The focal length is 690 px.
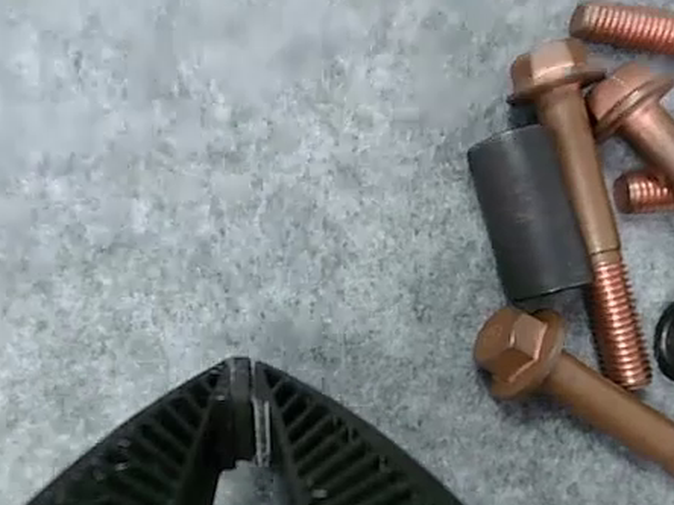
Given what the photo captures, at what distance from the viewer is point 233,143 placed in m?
0.15

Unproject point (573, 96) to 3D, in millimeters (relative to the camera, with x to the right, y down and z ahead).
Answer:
(48, -32, 147)

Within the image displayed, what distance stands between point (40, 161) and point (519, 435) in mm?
115

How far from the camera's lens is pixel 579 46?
0.15 m

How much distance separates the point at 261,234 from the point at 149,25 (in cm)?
5.1

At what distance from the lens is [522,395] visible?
0.14 metres

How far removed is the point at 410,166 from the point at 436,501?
7.9 centimetres

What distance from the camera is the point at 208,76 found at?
147 mm

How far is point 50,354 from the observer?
0.14 m

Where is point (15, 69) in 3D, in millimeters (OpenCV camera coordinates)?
(-67, -38, 141)

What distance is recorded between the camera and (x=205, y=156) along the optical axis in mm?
145

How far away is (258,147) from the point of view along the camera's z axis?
0.482 ft

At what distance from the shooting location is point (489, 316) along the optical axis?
0.15m
